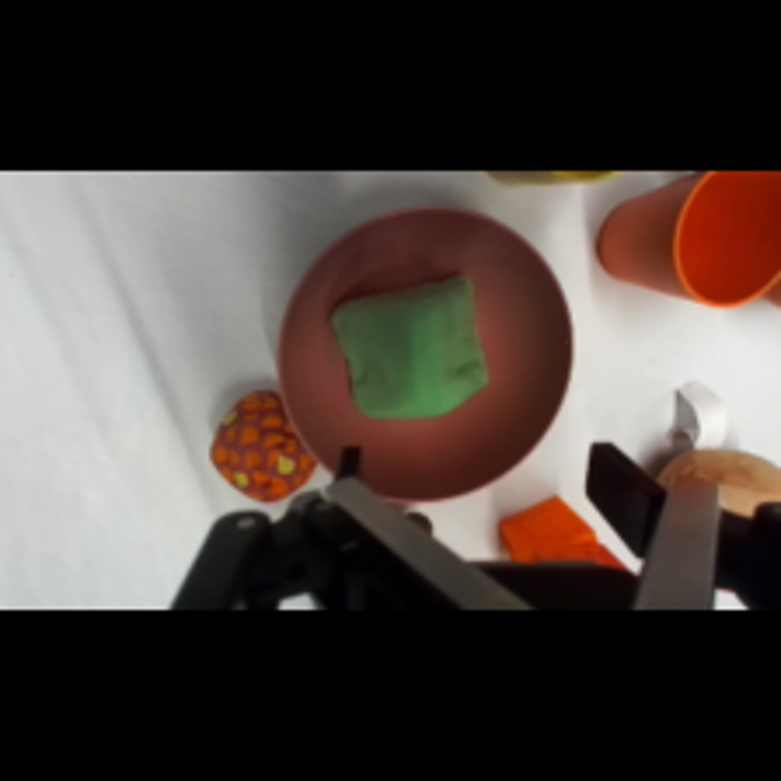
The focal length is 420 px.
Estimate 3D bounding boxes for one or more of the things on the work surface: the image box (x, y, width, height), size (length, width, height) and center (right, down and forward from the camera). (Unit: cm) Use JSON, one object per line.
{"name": "reddish brown plate", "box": [279, 209, 293, 293], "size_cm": [17.0, 16.8, 5.8], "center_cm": [2.1, -2.2, 27.4]}
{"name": "white plastic object", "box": [673, 380, 56, 70], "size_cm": [4.8, 3.1, 2.7], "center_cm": [24.9, 1.8, 33.9]}

